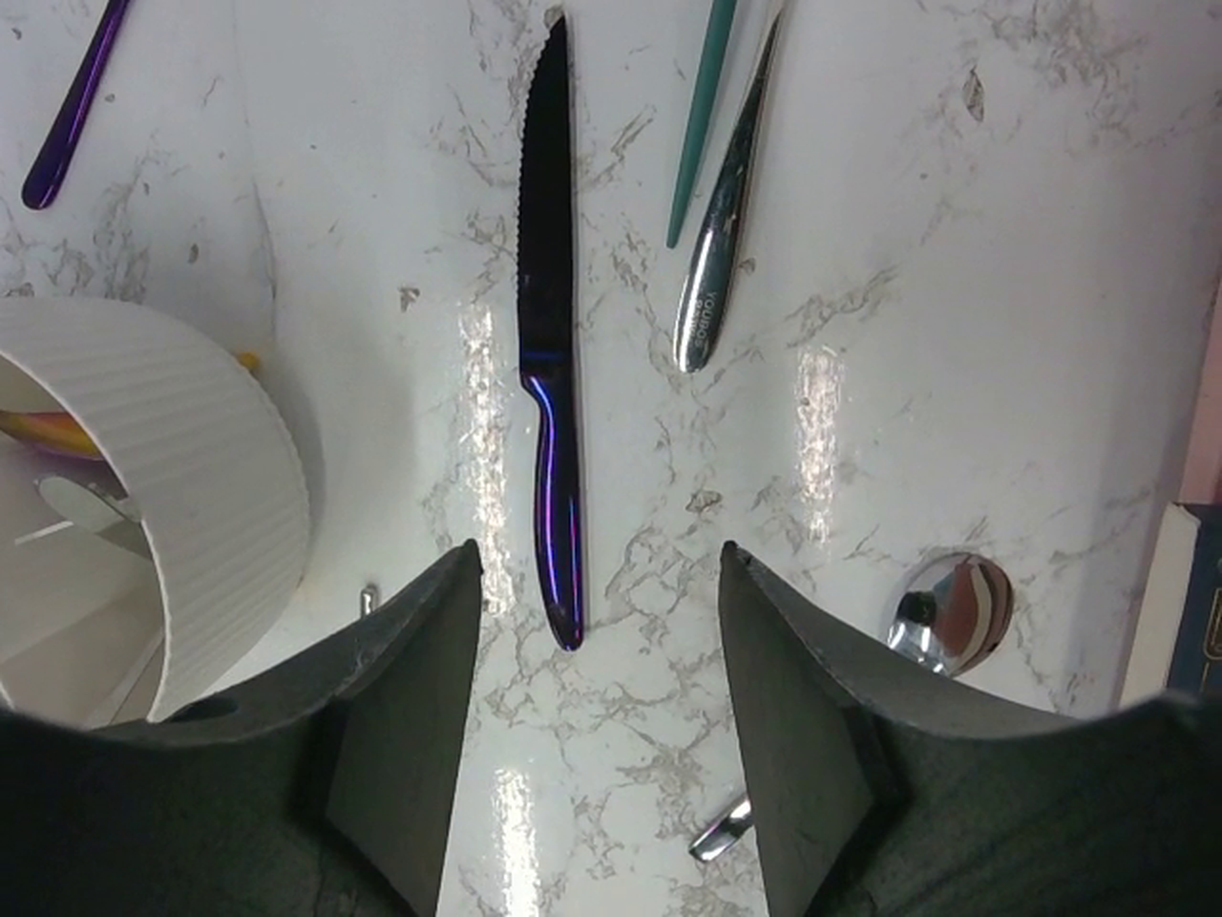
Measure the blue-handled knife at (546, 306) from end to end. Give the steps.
True size ≈ 20.1 cm
Endpoints: (540, 60), (555, 639)
Apparent size = √((555 − 540)² + (639 − 60)²) = 579 px
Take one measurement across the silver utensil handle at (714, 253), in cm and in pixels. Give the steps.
True size ≈ 10.4 cm
Endpoints: (688, 371), (764, 37)
Apparent size = √((764 − 688)² + (371 − 37)²) = 343 px
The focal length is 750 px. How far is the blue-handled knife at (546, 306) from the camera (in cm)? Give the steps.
Distance from the camera = focal length × true size ÷ apparent size = 750 × 20.1 ÷ 579 = 26.0 cm
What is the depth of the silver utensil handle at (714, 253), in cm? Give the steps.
Distance from the camera = focal length × true size ÷ apparent size = 750 × 10.4 ÷ 343 = 22.7 cm
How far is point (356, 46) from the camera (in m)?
0.246
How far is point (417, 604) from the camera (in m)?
0.111
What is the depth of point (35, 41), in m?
0.263
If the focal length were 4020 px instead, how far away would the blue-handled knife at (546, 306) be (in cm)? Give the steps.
Distance from the camera = focal length × true size ÷ apparent size = 4020 × 20.1 ÷ 579 = 139.6 cm
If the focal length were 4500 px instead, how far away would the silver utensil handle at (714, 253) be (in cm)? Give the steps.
Distance from the camera = focal length × true size ÷ apparent size = 4500 × 10.4 ÷ 343 = 136.4 cm
